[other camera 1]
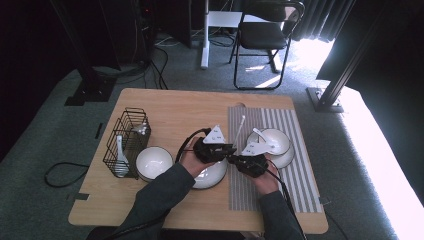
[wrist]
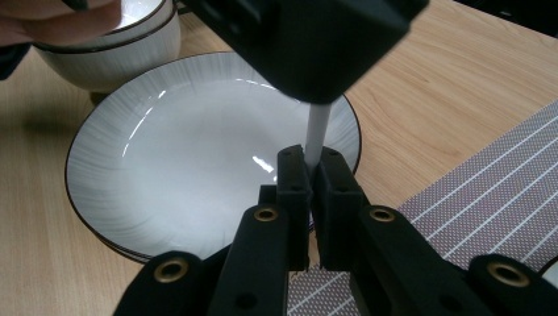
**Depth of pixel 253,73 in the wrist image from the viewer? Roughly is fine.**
About 243 millimetres

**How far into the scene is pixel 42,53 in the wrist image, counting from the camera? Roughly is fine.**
About 208 millimetres

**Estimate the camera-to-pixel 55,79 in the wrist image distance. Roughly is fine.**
About 287 millimetres

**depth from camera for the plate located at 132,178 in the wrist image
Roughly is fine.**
About 188 millimetres

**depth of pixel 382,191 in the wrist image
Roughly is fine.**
About 195 millimetres

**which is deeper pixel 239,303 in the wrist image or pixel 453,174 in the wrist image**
Pixel 453,174 in the wrist image

